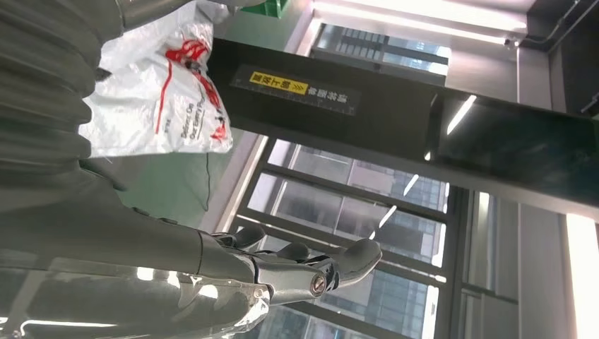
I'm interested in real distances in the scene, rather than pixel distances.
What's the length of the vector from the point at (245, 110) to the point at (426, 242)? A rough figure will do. Around 261 centimeters
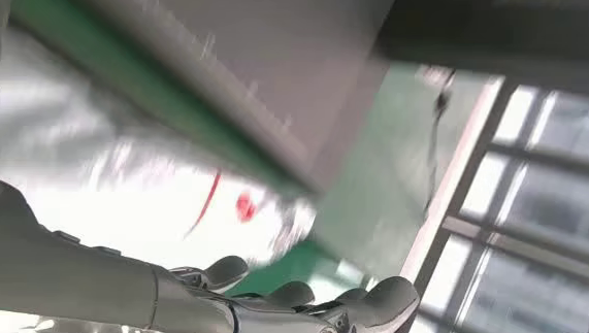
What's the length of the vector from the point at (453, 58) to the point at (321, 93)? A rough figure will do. Around 12 centimeters
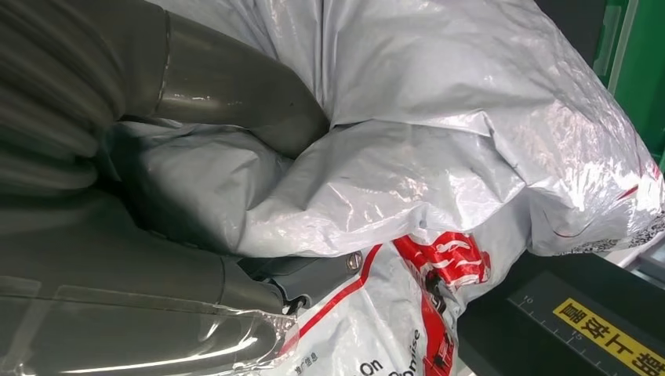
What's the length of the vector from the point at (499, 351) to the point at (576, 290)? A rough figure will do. Around 8 centimeters
